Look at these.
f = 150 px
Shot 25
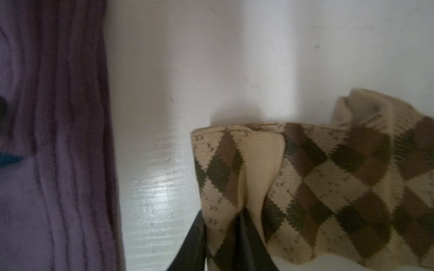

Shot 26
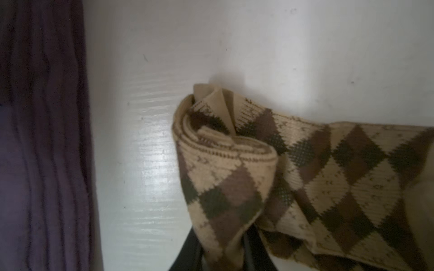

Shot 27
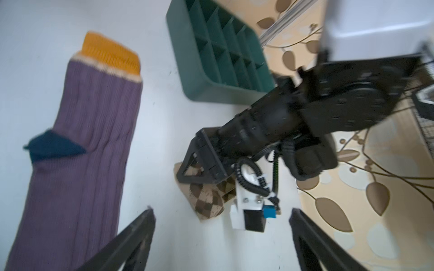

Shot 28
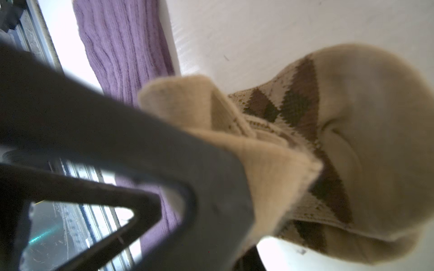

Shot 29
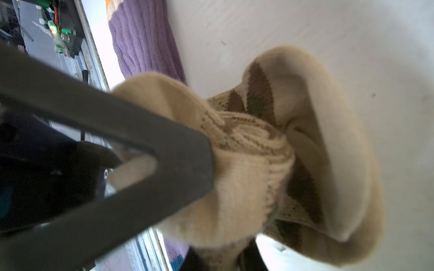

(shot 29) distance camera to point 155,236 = 210 millimeters
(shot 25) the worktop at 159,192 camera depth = 105 millimeters
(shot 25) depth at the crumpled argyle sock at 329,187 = 92 millimeters
